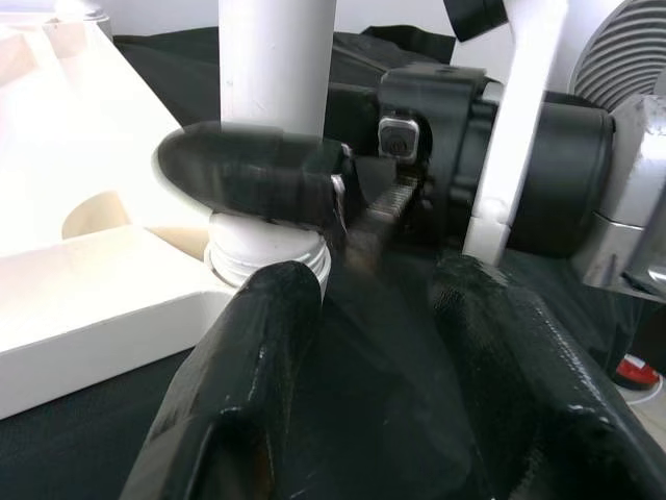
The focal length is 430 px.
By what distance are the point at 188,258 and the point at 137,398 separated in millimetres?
59

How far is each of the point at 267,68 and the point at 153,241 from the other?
106 mm

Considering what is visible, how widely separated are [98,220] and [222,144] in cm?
14.3

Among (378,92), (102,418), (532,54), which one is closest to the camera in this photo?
(532,54)

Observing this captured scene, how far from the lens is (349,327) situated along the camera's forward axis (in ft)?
0.652

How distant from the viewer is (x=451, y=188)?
0.109 meters

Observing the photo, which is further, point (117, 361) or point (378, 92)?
point (117, 361)

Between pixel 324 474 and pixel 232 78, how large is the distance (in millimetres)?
133

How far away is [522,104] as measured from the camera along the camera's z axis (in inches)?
3.77

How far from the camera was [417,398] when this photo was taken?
0.173 metres

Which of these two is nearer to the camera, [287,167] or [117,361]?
[287,167]

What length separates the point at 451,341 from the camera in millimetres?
84

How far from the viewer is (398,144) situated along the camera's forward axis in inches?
4.59

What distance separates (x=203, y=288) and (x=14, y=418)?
0.257 feet

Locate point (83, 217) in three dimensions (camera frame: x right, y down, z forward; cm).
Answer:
(-13.1, -1.8, 21.8)

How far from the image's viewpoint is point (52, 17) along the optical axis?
0.418 meters

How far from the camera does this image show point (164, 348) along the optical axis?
0.561 feet

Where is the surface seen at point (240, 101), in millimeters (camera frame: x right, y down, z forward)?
(-28, -44, 124)

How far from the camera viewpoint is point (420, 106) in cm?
11.4

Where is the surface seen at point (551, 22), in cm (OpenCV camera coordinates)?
(4.7, -5.0, 9.2)

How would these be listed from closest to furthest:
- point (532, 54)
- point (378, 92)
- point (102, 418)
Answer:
point (532, 54), point (378, 92), point (102, 418)

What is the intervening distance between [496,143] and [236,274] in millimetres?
99

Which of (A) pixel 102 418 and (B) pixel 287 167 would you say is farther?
(A) pixel 102 418
